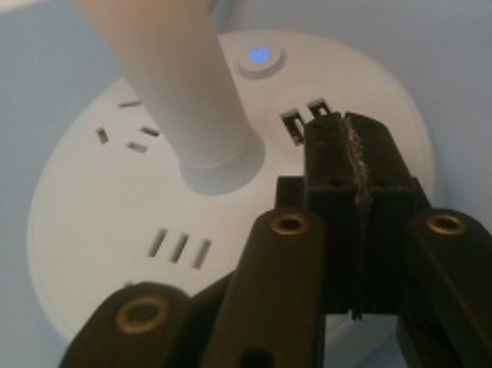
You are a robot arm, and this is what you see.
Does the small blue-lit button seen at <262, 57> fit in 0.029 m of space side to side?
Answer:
yes
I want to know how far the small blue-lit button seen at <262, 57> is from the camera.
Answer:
roughly 0.151 m
